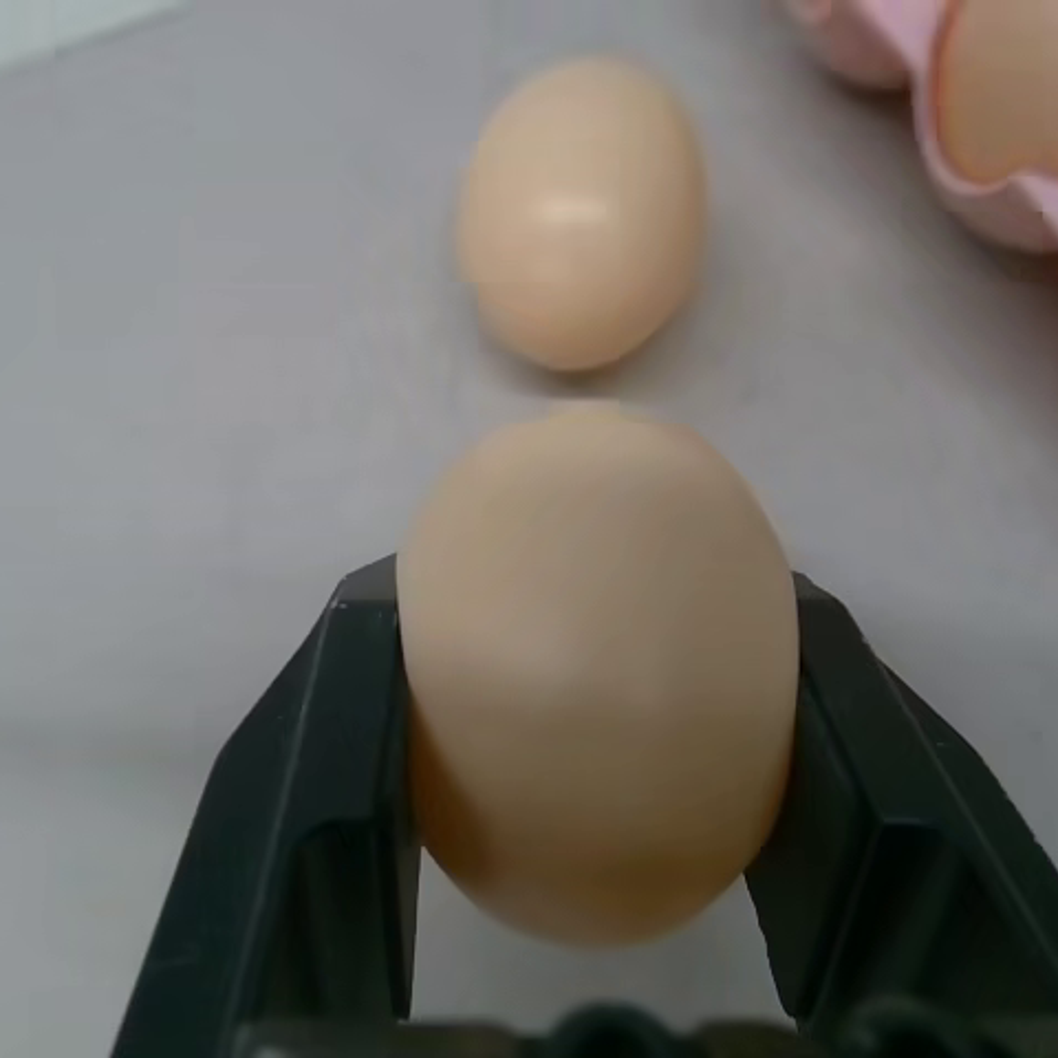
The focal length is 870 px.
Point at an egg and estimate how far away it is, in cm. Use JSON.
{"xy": [594, 583], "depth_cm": 6.6}
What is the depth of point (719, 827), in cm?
6.6
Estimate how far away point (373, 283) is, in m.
0.147
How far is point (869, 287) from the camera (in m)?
0.139
